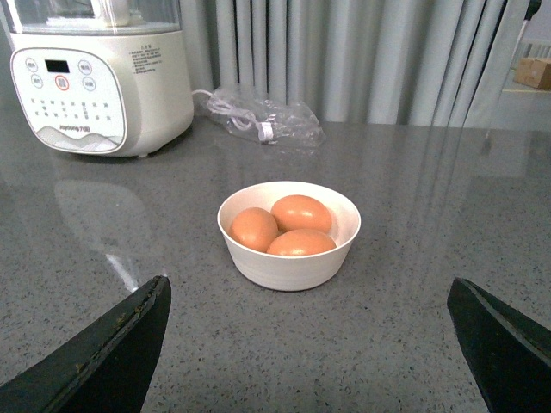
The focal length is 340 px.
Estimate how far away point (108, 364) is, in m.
0.071
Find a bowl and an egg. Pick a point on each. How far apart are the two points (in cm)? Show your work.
Bowl: at (278, 273), depth ≈ 25.3 cm
Egg: at (297, 243), depth ≈ 25.8 cm
Offset in the image plane ≈ 2.6 cm
Depth offset = 25.8 - 25.3 = 0.5 cm
Total distance = √(offset in the image plane² + depth offset²) = √(2.6² + 0.5²) = 2.6 cm
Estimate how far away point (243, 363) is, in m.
0.217
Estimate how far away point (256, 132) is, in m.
0.589
